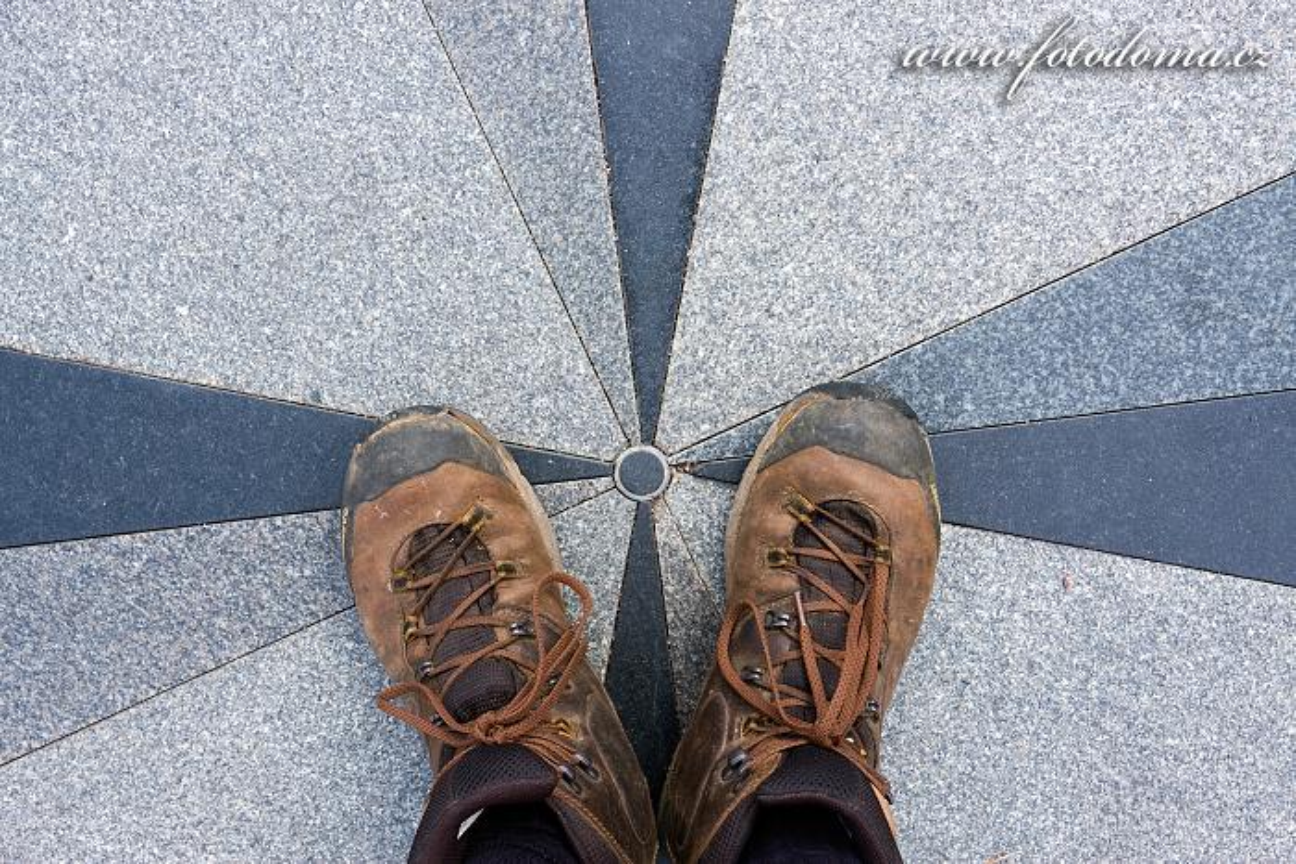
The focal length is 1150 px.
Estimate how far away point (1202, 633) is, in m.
0.654
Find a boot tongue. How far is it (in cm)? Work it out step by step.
Position in the image: (463, 641)
Edges: (441, 526), (486, 711)
Size in pixels = sqrt((486 - 441)^2 + (711 - 526)^2) = 190 px
Actual size ≈ 10.2 cm
Distance from the camera = focal length * actual size / size in pixels = 1150 * 10.2 / 190 = 61.7 cm
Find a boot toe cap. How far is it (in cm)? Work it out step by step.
Position in the image: (854, 430)
Edges: (780, 417), (926, 441)
Size in pixels = sqrt((926 - 780)^2 + (441 - 417)^2) = 148 px
Actual size ≈ 8.2 cm
Distance from the camera = focal length * actual size / size in pixels = 1150 * 8.2 / 148 = 63.7 cm
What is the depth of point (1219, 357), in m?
0.657
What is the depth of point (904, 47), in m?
0.662
